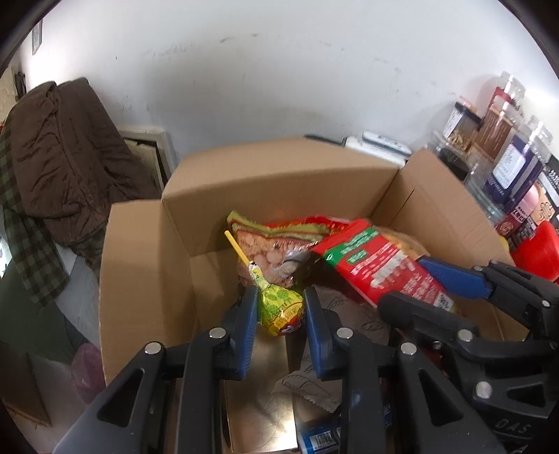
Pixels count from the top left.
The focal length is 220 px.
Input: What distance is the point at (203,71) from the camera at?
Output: 36.3 cm
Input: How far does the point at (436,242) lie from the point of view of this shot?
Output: 17.2 cm
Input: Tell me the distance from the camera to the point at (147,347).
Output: 6.2 cm
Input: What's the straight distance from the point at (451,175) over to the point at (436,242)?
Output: 6.9 cm
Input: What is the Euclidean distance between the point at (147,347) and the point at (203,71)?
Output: 53.4 cm
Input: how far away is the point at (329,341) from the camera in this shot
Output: 7.4 cm
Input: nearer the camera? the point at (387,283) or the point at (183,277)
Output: the point at (387,283)
